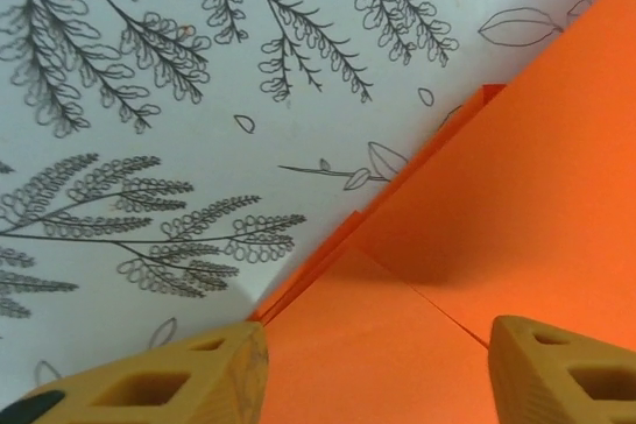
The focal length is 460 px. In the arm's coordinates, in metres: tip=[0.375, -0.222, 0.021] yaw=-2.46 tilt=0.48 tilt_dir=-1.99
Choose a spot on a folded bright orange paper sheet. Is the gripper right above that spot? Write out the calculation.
Folded bright orange paper sheet: at (583, 159)
Spot straight below the gripper: (361, 321)
Error right in the image ≈ 0.052 m
Error up in the image ≈ 0.032 m
Image right, in the arm's axes = (cos(yaw), sin(yaw)) = (cos(-2.46), sin(-2.46)) = (-0.777, -0.630)
Image up, in the arm's axes = (-sin(yaw), cos(yaw)) = (0.630, -0.777)
Move = error right · image right + error up · image up = 0.052 · (-0.777, -0.630) + 0.032 · (0.630, -0.777) = (-0.020, -0.058) m
New position = tip + move = (0.375, -0.222) + (-0.020, -0.058) = (0.355, -0.280) m
Length of the move = √((-0.020)² + (-0.058)²) = 0.061 m
Lined up (within 0.02 m)? 0.061 ≥ 0.02, so no
